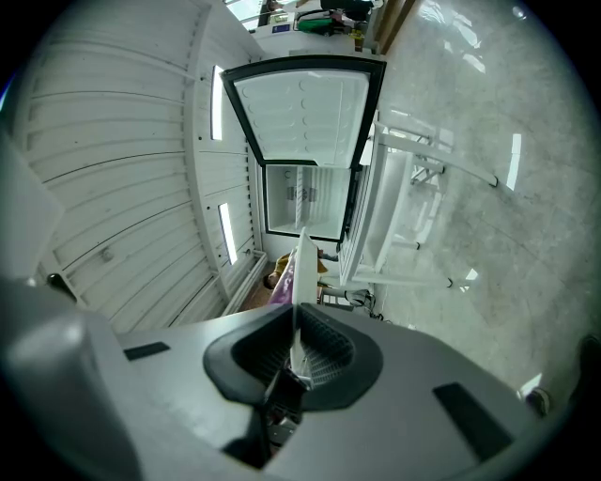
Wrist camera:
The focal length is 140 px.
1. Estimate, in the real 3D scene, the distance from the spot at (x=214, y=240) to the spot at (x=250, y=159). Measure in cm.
214.0 cm
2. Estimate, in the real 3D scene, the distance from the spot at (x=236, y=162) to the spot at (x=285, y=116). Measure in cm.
296.8 cm
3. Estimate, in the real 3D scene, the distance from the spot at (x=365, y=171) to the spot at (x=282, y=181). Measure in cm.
51.1 cm
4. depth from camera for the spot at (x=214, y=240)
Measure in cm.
247.6 cm
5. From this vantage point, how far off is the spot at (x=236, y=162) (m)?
2.737 m
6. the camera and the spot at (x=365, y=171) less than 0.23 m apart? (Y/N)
N
